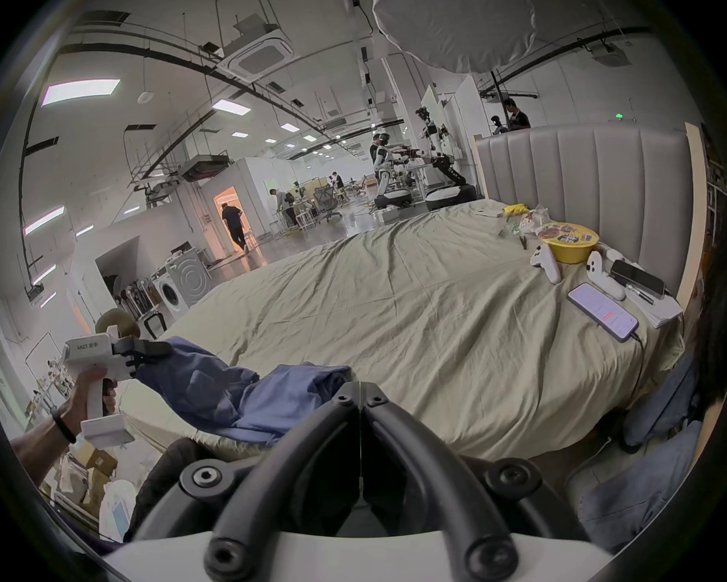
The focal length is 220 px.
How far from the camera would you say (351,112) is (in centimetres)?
598.8

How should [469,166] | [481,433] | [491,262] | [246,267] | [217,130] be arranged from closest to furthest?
1. [481,433]
2. [491,262]
3. [469,166]
4. [246,267]
5. [217,130]

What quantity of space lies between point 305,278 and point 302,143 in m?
7.759

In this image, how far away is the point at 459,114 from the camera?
2.534 metres

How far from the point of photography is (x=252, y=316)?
706 mm

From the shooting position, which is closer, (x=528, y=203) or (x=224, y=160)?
(x=528, y=203)

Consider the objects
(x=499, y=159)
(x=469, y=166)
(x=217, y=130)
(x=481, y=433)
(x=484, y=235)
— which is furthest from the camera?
(x=217, y=130)

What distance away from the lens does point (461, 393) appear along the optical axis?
0.271 meters

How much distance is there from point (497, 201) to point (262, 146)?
812.6 cm

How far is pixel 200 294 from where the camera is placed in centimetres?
245.9

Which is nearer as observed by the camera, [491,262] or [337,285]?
[491,262]

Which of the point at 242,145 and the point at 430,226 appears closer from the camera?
the point at 430,226

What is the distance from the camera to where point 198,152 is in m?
4.960

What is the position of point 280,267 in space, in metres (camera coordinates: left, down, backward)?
(0.461, -0.128, -1.171)

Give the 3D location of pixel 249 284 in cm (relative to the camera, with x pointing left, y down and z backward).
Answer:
(61.9, -3.6, -110.3)

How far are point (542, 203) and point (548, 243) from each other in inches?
15.00

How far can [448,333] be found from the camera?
37.9 cm

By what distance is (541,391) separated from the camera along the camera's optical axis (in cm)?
21.7

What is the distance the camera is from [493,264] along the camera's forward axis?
51.7 centimetres

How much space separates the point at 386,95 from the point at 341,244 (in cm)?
743.2

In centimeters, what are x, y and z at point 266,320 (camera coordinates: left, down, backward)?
(30.2, 9.2, -64.8)

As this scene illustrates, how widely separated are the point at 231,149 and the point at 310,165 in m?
3.045

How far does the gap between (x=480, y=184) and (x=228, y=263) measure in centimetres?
664.1
